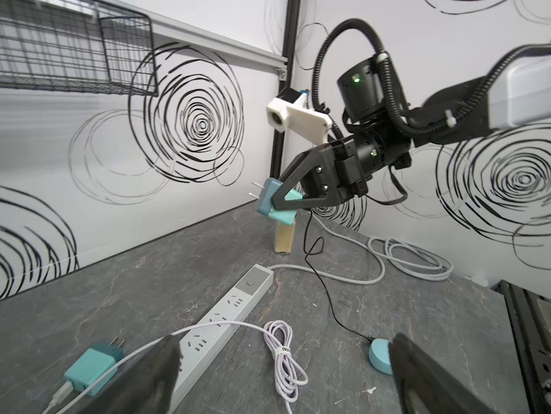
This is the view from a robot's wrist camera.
Operator: How far off is the surface at 133,55 from whoever took this picture? (in inches) Answer in a sentence.
Robot: Looking through the camera, the surface at 133,55 is about 17.9 inches away.
Operator: From where this photo was taken, how far away is the surface at 485,191? (in inches) Answer in a sentence.
Robot: The estimated depth of the surface at 485,191 from the camera is 21.1 inches.
Operator: Distance from camera to the surface at 333,252: does it exceed 30 inches?
Robot: no
Operator: distance from the surface at 484,294 to the surface at 487,382? (in inches) Answer in a sentence.
Robot: The surface at 484,294 and the surface at 487,382 sit about 9.4 inches from each other.
Operator: What's the range from the camera to the surface at 487,382? (in inches) Answer in a sentence.
Robot: From where the picture was taken, the surface at 487,382 is about 13.3 inches away.
Operator: Can you tell how far the surface at 28,315 is from the camera? (in inches) Answer in a sentence.
Robot: Looking through the camera, the surface at 28,315 is about 14.4 inches away.
Operator: Is the surface at 484,294 or is the surface at 245,39 the farther one from the camera? Answer in a sentence.
Robot: Between the surface at 484,294 and the surface at 245,39, the more distant from the lens is the surface at 245,39.
